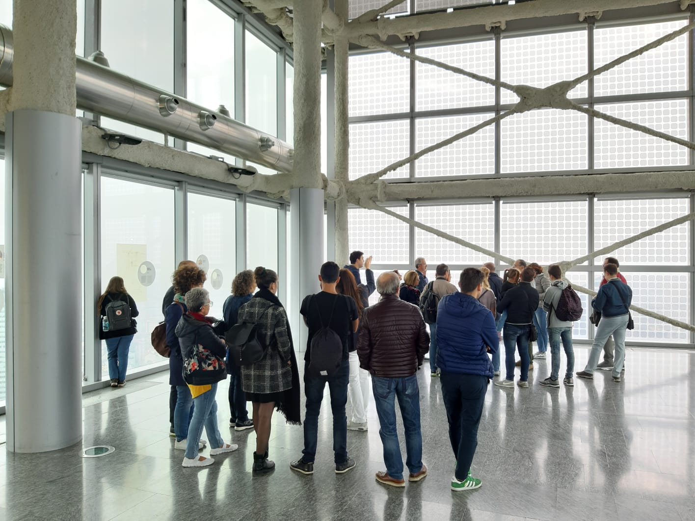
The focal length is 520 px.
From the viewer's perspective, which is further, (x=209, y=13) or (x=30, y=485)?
(x=209, y=13)

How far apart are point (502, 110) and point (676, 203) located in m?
3.95

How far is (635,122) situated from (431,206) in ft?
14.7

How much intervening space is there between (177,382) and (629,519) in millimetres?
3423

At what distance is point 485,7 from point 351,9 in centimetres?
311

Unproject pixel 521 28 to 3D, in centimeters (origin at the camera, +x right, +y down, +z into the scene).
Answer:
(373, -498, 1123)

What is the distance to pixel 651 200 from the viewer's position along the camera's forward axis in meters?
10.6

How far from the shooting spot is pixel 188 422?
4613mm

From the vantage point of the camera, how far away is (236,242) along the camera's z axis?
9766 mm

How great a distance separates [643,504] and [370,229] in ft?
30.2

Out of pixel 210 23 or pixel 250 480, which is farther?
pixel 210 23

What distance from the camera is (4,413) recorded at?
5.69 m

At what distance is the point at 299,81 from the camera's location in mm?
8352

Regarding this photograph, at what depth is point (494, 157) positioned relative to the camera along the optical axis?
11.5 m

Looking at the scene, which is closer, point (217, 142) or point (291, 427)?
point (291, 427)

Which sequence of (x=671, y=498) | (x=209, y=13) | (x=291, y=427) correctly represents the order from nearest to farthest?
(x=671, y=498)
(x=291, y=427)
(x=209, y=13)

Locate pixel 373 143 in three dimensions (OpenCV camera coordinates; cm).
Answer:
(60, -275, 1228)

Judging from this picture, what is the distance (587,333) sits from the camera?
10.8 meters

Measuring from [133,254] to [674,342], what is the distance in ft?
33.2

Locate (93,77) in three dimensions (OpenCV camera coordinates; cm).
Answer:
(-260, -188, 539)

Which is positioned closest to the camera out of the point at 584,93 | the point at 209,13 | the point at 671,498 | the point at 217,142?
the point at 671,498

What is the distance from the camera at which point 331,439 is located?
190 inches

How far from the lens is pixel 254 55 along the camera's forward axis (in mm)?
10656
